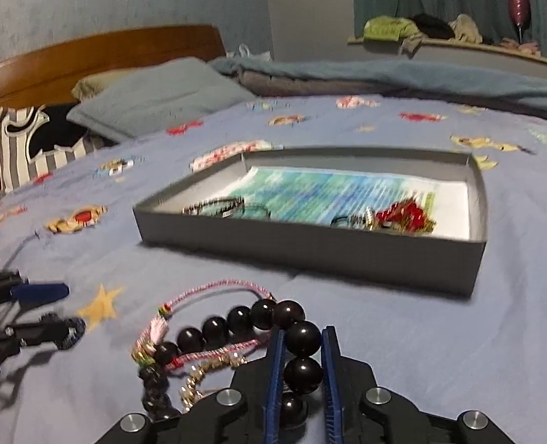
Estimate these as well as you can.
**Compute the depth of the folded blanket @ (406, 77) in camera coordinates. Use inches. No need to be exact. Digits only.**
40

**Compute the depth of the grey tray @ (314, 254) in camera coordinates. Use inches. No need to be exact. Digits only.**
8

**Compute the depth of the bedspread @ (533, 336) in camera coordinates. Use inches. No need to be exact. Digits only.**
4

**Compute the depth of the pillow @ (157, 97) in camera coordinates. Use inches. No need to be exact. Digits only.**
40

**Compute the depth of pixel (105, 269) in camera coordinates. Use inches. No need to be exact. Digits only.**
10

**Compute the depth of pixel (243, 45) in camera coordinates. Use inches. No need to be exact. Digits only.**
81

